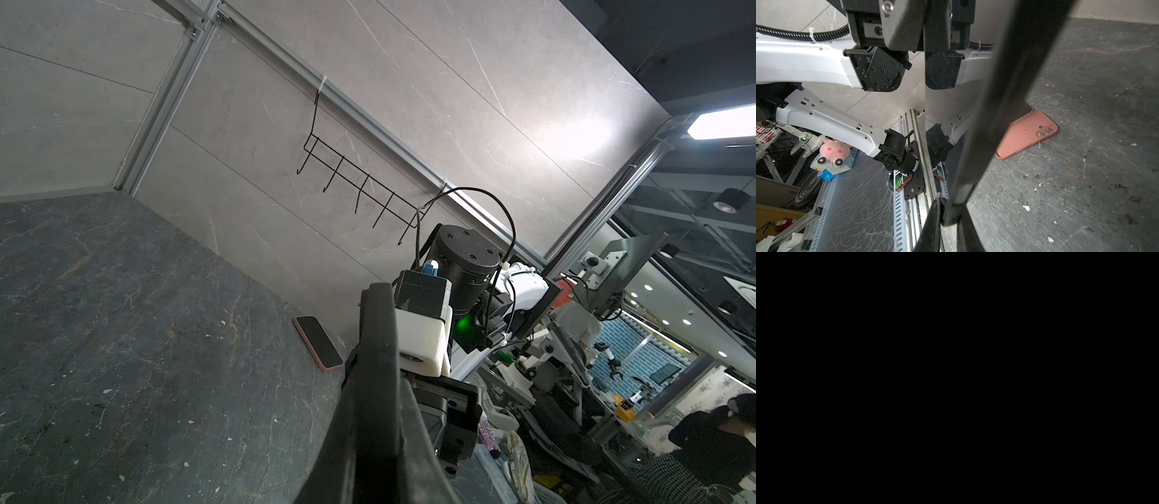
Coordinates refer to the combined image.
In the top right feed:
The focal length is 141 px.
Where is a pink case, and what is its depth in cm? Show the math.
Pixel: (1023, 134)
Endpoints: (1016, 119), (1029, 147)
Size in the image = sqrt((1029 - 1016)**2 + (147 - 119)**2) = 31 px
True size ~ 8.2 cm
Distance from the camera = focal length * true size / size in the image = 141 * 8.2 / 31 = 37.3 cm
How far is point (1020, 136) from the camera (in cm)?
35.9
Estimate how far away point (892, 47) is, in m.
0.095
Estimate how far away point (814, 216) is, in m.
0.572
